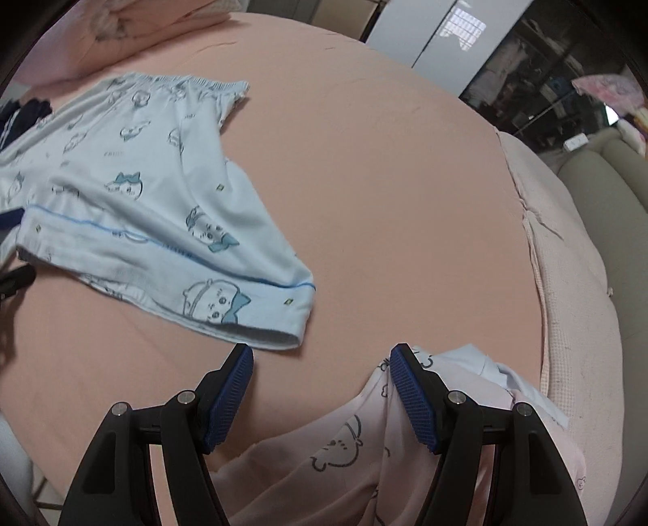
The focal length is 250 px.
[request] For the log: distance between pixel (183, 182) and the pale pink printed garment @ (365, 445)?
A. 19.7 cm
B. 42.6 cm
[reply] A
[request] For the log: distance between pixel (398, 309) and pixel (346, 480)?
A. 12.5 cm
B. 25.8 cm
[reply] A
[request] For the log: distance between pixel (493, 108) and pixel (262, 205)?
A. 353.6 cm
B. 185.5 cm
[reply] B
[request] For the log: distance between pixel (490, 220) and pixel (410, 137)?
A. 17.1 cm
B. 36.9 cm
[reply] A
[request] How far back from the lens is the pale pink printed garment @ (365, 445)?
A. 5.0 cm
B. 10.6 cm
C. 22.6 cm
D. 2.3 cm
[reply] B
[request] For this image, determine the depth of pixel (410, 137).
A. 31.6 cm
B. 18.9 cm
[reply] A
[request] Quick one: depth of pixel (346, 480)?
A. 9.7 cm
B. 19.9 cm
[reply] A
